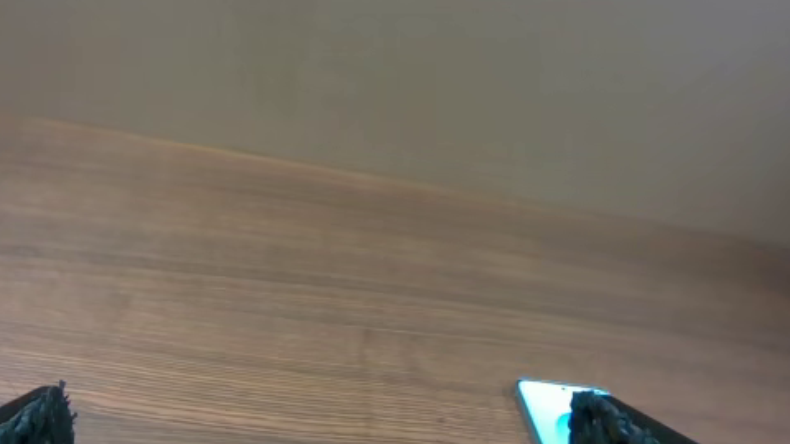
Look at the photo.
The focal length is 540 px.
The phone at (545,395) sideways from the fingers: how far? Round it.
Roughly 14 cm right.
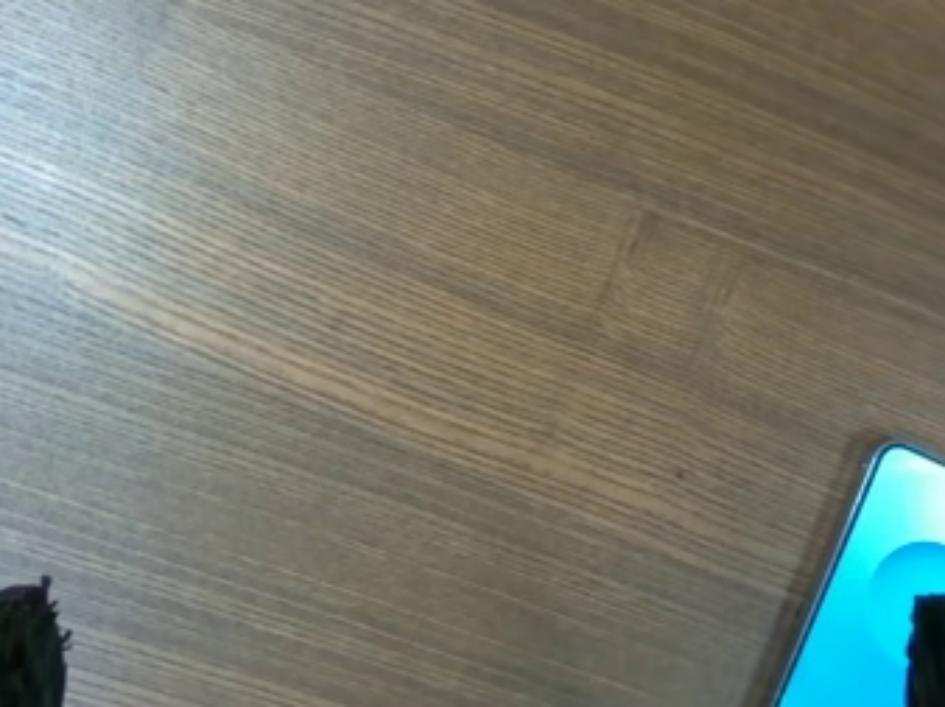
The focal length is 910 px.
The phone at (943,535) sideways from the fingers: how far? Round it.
Roughly 15 cm right.
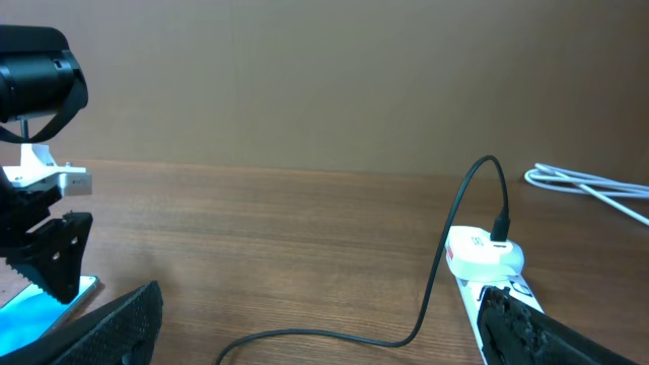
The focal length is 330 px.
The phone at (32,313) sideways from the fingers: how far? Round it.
Roughly 28 cm left.
